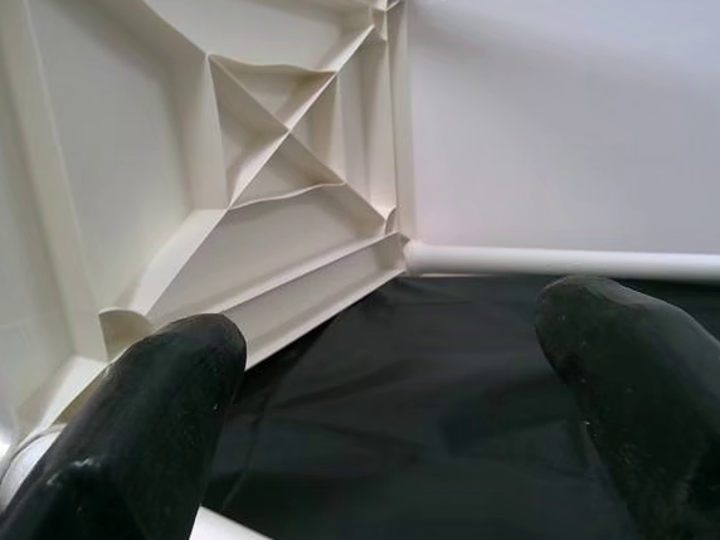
<question>how far away is pixel (x=383, y=253) from the camera in this shot
Answer in inches.</question>
<answer>It's roughly 22.2 inches from the lens.</answer>
<question>Which one is deeper in the image, pixel (x=405, y=351) or pixel (x=18, y=375)?</question>
<answer>Pixel (x=405, y=351) is deeper.</answer>
<question>Give the depth of pixel (x=42, y=220) relative to the camera. Answer in inches.</question>
<answer>I'd say 9.3 inches.</answer>
